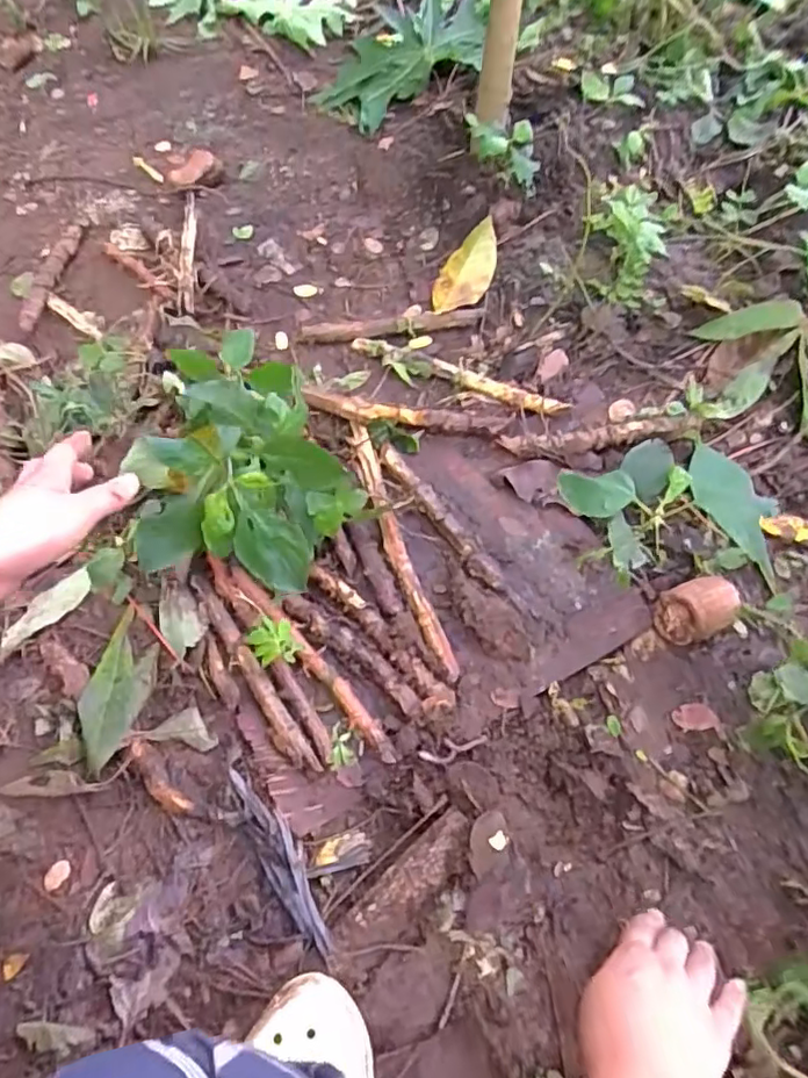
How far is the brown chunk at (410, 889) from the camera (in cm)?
56.5
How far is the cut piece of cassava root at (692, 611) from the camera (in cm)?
66.4
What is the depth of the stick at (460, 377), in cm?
80.8
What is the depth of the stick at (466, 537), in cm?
70.7
